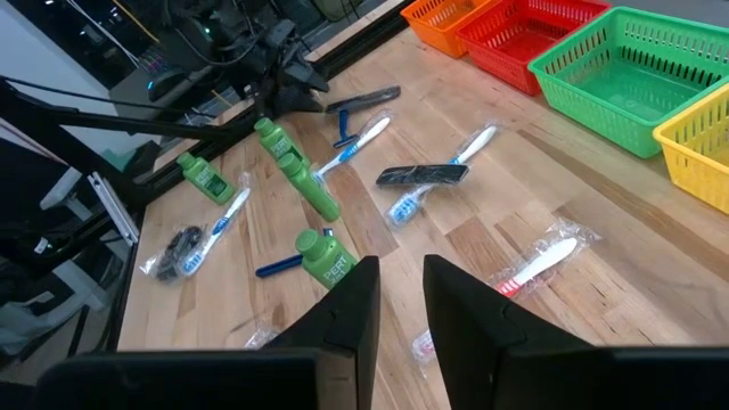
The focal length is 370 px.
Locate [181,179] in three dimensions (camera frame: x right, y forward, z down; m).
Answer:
(-0.388, 0.750, -0.054)

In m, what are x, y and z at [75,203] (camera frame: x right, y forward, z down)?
(-1.045, 1.288, -0.010)

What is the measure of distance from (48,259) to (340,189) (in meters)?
0.70

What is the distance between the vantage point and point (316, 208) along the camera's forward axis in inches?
17.69

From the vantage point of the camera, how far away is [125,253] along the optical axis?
2.191 feet

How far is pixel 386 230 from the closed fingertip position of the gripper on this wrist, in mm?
301

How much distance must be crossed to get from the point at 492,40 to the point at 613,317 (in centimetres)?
41.0

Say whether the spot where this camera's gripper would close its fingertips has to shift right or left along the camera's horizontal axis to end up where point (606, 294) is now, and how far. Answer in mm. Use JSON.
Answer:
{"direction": "right", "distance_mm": 163}

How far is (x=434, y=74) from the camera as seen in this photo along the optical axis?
564 millimetres

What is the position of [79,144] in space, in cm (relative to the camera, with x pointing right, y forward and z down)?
(-51.5, 64.2, -10.9)

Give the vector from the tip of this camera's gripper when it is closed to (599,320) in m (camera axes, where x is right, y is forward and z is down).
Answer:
(0.152, 0.152, 0.063)

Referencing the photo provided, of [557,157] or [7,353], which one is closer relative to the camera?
[557,157]

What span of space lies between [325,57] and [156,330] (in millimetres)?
574

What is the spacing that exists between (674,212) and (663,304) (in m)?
0.08

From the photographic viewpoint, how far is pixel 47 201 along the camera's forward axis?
47.64 inches

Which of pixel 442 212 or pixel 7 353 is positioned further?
pixel 7 353

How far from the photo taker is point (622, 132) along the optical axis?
12.54 inches

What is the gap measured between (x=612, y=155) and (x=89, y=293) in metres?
1.66

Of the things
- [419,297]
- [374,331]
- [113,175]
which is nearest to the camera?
[374,331]

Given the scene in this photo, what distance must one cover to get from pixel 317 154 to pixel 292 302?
0.818 feet

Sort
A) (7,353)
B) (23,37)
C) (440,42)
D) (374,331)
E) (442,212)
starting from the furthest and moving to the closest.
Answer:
1. (23,37)
2. (7,353)
3. (440,42)
4. (442,212)
5. (374,331)

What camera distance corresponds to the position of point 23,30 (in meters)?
2.88

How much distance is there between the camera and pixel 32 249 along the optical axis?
2.433 feet

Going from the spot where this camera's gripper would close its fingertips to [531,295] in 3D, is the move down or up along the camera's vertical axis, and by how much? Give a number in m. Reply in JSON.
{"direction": "down", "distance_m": 0.053}

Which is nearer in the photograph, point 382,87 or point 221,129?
point 382,87

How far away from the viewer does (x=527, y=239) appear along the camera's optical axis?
0.33 metres

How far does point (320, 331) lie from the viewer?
6.2cm
